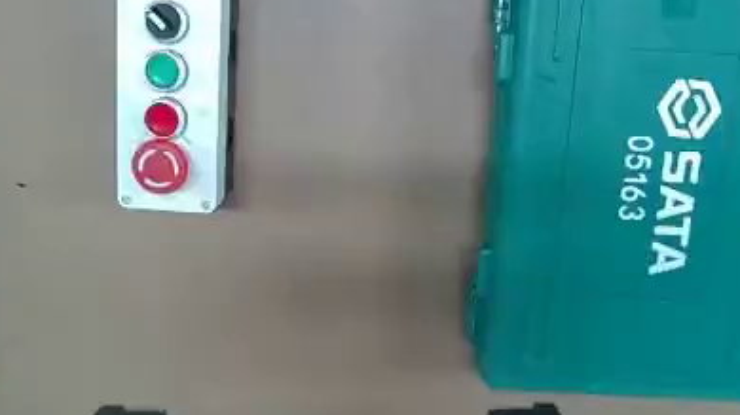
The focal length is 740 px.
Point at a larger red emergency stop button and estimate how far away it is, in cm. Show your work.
Location: (158, 162)
Endpoints: (131, 166), (186, 166)
Size in pixels = 186 − 131 = 55 px
Actual size ≈ 3.8 cm
Distance = focal length × actual size / size in pixels = 740 × 3.8 / 55 = 51.1 cm
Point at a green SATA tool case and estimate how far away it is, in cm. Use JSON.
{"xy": [678, 63], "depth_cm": 50.1}
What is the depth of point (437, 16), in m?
0.564
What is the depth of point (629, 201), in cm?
52.2
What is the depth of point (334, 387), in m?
0.633
